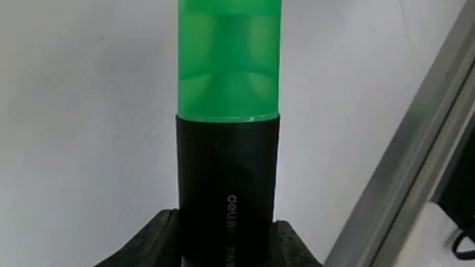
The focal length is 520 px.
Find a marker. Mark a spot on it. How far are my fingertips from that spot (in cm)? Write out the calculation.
Where the fingertips would meet: at (223, 227), depth ≈ 14.9 cm
Marker: at (227, 121), depth ≈ 13.1 cm
Ahead = object depth - fingertip depth = 13.1 - 14.9 = -1.8 cm
Right of the fingertips ≈ 0.2 cm
Down from the fingertips ≈ -2.9 cm
Straight-line distance = √(ahead² + right² + down²) = √((-1.8)² + 0.2² + (-2.9)²) = 3.4 cm
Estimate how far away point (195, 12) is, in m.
0.126
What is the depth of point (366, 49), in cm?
36.5
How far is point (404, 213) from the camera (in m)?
0.384
